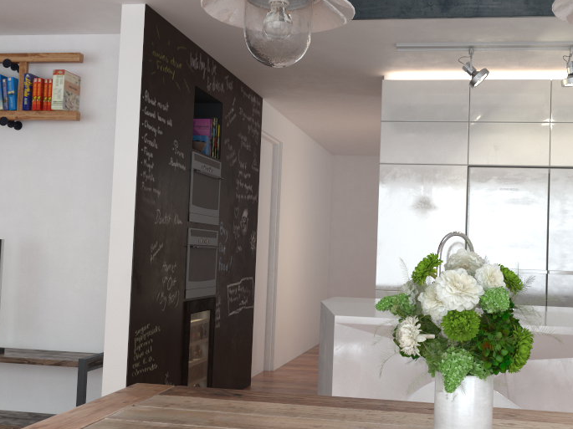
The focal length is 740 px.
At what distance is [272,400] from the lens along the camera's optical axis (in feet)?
6.96

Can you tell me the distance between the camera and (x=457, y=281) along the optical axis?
158cm

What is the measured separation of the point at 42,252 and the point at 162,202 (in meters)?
0.94

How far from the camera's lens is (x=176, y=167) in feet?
15.4

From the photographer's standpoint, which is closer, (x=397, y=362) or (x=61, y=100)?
(x=397, y=362)

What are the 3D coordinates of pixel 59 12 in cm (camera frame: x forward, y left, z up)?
(445, 132, 118)

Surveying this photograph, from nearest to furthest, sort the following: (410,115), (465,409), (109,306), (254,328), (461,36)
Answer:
(465,409), (109,306), (461,36), (410,115), (254,328)

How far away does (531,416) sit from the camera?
197cm

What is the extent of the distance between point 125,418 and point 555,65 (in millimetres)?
4145

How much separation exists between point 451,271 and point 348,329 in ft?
6.16

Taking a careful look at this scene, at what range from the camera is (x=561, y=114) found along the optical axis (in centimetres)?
508

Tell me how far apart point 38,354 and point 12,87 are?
5.48 feet

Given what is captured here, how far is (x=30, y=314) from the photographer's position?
15.9ft

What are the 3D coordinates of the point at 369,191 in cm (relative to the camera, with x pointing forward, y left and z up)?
(999, -112, 32)

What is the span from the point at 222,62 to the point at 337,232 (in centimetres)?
498

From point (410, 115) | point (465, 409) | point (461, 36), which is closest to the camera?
point (465, 409)

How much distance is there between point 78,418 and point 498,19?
10.6ft

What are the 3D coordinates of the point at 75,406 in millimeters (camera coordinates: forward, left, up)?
(4734, 1310, -1195)

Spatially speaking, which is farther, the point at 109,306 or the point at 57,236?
the point at 57,236

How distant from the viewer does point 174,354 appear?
15.5ft

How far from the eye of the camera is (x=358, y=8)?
421 centimetres

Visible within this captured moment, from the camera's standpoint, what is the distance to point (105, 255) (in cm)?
475

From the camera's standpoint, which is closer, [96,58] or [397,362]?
[397,362]
